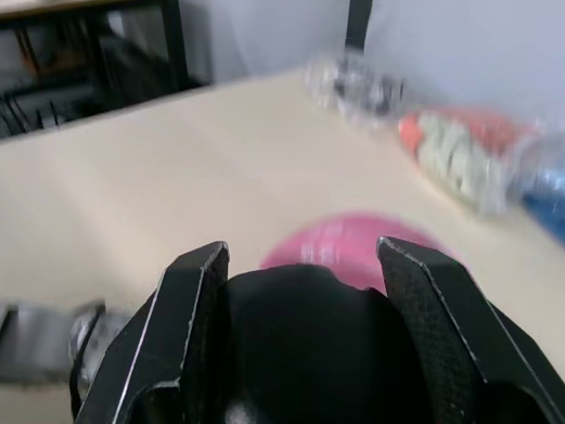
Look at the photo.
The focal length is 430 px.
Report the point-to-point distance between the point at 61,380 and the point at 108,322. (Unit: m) Roughly 0.059 m.
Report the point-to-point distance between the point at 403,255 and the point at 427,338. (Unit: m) Roughly 0.018 m.
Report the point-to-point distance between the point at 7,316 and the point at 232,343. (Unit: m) Roughly 0.311 m.
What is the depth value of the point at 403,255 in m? I'd estimate 0.083 m.
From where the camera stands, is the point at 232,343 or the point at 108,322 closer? Should be the point at 232,343.
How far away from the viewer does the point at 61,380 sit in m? Roughly 0.312 m.
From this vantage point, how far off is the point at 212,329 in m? The depth is 0.075 m.
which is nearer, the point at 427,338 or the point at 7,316 It's the point at 427,338.
